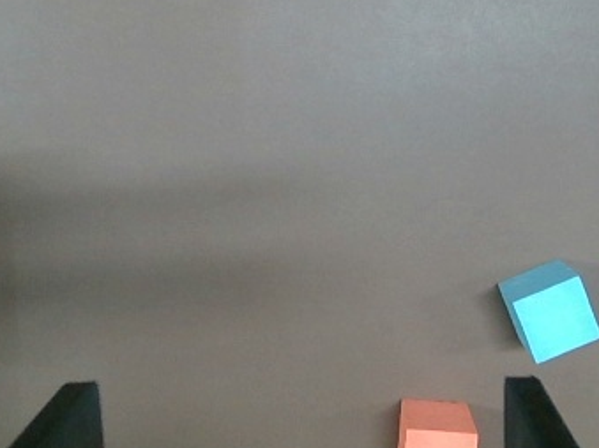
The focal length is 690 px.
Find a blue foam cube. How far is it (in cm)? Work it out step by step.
Pixel: (548, 302)
Endpoints: (534, 268), (567, 351)
Size in pixels = sqrt((567 - 534)^2 + (351 - 268)^2) = 89 px
Real size ≈ 7.7 cm
Depth = focal length * real size / size in pixels = 690 * 7.7 / 89 = 59.7 cm
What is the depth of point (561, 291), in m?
0.58
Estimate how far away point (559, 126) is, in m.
0.62
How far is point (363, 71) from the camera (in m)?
0.61
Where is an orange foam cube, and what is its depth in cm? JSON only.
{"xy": [439, 436], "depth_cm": 58.7}
